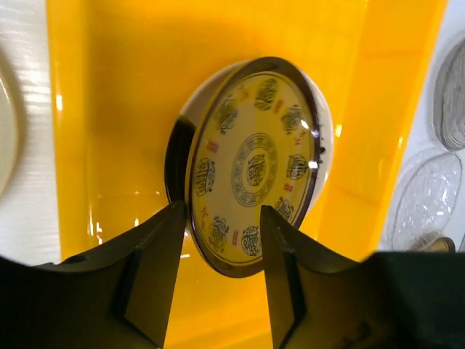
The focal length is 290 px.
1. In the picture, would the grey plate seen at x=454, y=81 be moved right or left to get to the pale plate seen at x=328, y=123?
left
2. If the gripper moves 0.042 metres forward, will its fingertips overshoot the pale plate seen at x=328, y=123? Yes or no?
no
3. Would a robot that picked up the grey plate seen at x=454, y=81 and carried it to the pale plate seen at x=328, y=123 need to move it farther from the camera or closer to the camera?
closer
